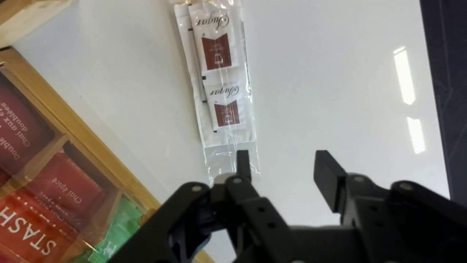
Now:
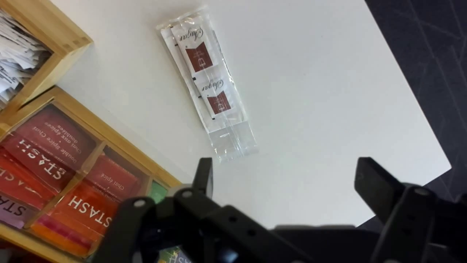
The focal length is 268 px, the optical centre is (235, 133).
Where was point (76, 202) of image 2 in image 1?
[7, 216]
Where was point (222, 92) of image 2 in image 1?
[235, 101]
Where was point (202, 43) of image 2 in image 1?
[224, 34]
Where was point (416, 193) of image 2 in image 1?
on the gripper
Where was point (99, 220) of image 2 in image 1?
[36, 244]
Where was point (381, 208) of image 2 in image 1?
on the gripper
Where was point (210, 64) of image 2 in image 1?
[228, 64]
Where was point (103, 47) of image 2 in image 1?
[90, 10]
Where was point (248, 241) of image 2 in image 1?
on the gripper
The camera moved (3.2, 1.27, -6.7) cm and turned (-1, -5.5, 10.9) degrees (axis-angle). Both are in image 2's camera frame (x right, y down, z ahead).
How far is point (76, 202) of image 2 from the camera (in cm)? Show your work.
Match in image 1: (7, 216)
Lens distortion: small
Without the rotation = (7, 216) rotated by (1, 5.5, -10.9) degrees = (67, 242)
Parallax in y = 242 - 202 = 40 px
Pixels from centre = 242 - 133 = 109 px
Depth = (focal length * move down - pixels from centre * move ahead) / parallax = (268 * 1.27 - 109 * (-6.7)) / 40 = (340.36 - (-730.3)) / 40 = 1070.66 / 40 = 26.8 cm
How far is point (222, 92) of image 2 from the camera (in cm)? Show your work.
Match in image 1: (235, 101)
Lens distortion: small
Without the rotation = (235, 101) rotated by (1, 5.5, -10.9) degrees = (254, 94)
Parallax in x = 254 - 222 = 32 px
Pixels from centre = 254 - 235 = 19 px
Depth = (focal length * move right - pixels from centre * move ahead) / parallax = (268 * 3.2 - 19 * (-6.7)) / 32 = (857.6 - (-127.3)) / 32 = 984.9 / 32 = 30.8 cm
